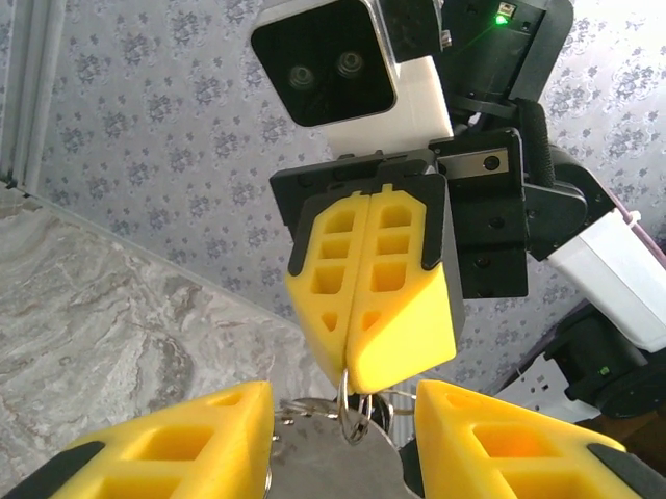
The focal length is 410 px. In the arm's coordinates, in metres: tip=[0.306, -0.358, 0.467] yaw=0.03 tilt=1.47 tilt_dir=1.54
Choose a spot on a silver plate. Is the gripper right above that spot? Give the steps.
Silver plate: at (364, 463)
Going straight down, the gripper lands: below the picture
Error right in the picture ~ 0.023 m
Error up in the picture ~ 0.007 m
Picture right, in the arm's axes = (cos(yaw), sin(yaw)) = (cos(0.03), sin(0.03)) = (1.000, 0.030)
Picture up, in the arm's axes = (-sin(yaw), cos(yaw)) = (-0.030, 1.000)
Move = error right * picture right + error up * picture up = 0.023 * (1.000, 0.030) + 0.007 * (-0.030, 1.000) = (0.023, 0.008) m
Goal = tip + move = (0.306, -0.358) + (0.023, 0.008) = (0.329, -0.350) m
Length of the move = sqrt(0.023**2 + 0.008**2) = 0.024 m
Lined up (within 0.02 m)? 0.024 >= 0.02, so no
